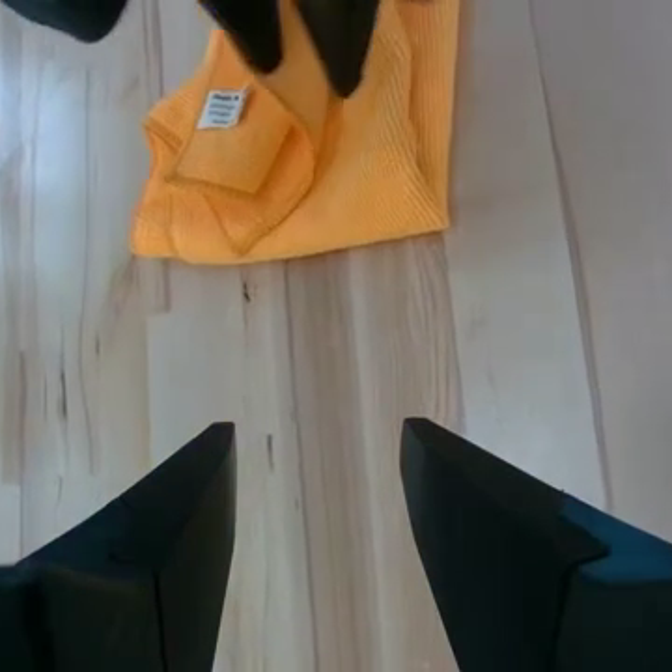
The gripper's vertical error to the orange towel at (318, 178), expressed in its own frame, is 3.3 cm up.
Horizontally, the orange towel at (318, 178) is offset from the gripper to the right.
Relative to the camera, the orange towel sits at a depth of 26.2 cm.
